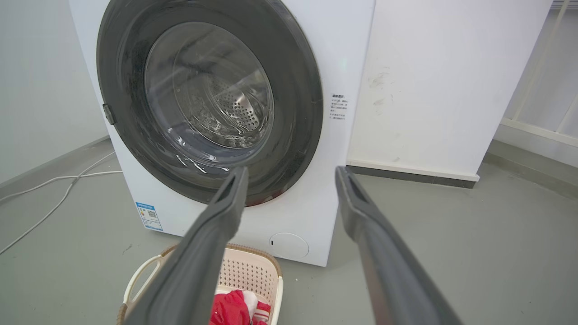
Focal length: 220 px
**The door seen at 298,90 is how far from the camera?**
0.387 m.

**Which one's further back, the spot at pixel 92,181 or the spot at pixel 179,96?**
The spot at pixel 92,181.

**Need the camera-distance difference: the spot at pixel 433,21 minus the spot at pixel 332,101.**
0.361 m.

